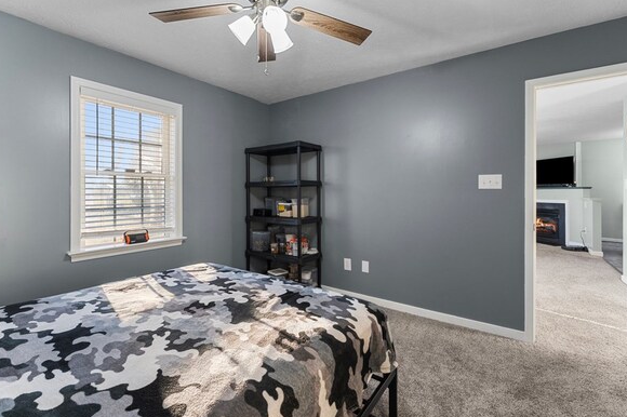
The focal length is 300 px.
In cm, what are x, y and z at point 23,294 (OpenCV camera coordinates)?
(-204, 60, 218)

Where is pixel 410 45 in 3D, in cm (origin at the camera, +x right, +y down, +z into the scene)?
(81, -137, 250)

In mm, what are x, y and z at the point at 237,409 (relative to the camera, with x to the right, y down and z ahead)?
(-213, 564, 864)

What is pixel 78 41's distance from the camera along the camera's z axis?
2387 mm

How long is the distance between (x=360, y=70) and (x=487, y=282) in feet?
7.63

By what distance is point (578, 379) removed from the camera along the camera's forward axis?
197 centimetres

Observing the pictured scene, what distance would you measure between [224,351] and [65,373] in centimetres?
51

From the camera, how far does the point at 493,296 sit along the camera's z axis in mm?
2631

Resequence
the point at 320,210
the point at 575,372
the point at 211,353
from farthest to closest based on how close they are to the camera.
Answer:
the point at 320,210, the point at 575,372, the point at 211,353

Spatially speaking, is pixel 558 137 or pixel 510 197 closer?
pixel 510 197

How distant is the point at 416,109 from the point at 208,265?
241 centimetres

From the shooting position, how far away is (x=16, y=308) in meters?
1.61

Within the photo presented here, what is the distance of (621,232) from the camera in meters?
6.69

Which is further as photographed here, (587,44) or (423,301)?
(423,301)

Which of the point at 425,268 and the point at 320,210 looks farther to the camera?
the point at 320,210

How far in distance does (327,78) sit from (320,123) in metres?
0.57

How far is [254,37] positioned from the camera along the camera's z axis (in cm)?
233

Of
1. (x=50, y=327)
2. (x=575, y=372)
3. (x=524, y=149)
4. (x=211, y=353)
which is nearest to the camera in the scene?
(x=211, y=353)

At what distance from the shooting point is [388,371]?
148 cm

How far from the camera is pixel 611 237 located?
6821mm

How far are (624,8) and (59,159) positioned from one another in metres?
4.10

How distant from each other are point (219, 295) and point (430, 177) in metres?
2.20

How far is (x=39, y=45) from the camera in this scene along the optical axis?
2207 mm
